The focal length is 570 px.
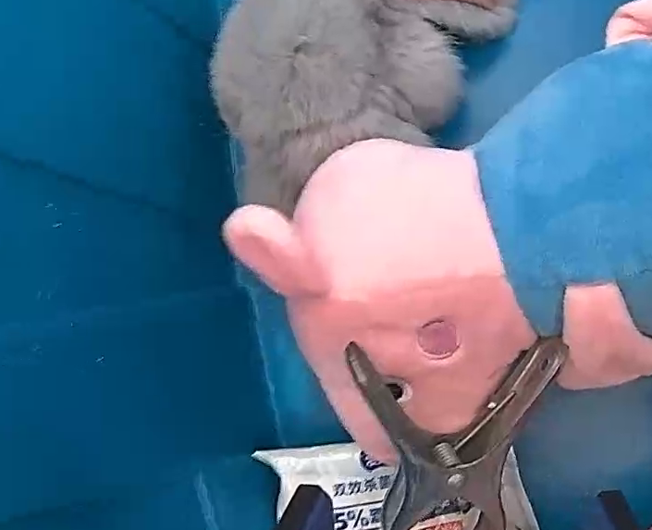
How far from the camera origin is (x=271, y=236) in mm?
167

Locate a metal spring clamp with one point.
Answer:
(448,470)

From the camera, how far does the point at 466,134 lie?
246mm

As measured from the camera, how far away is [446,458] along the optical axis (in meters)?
0.167

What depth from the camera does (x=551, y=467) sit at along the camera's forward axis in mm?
218

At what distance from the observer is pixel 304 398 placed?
270mm

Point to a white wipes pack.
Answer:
(346,507)
